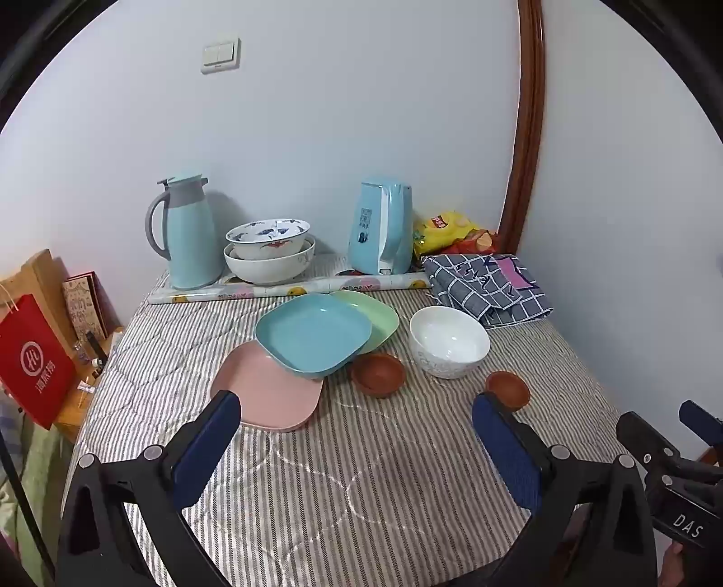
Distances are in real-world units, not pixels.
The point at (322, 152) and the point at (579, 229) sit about 0.65 m from each other.
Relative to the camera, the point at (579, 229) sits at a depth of 0.50 m.
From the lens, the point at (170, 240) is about 0.46 m away.
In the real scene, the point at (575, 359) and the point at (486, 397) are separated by 0.51 m, point to point.
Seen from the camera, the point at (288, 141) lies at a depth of 0.53 m.
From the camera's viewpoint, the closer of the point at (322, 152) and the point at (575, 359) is the point at (575, 359).
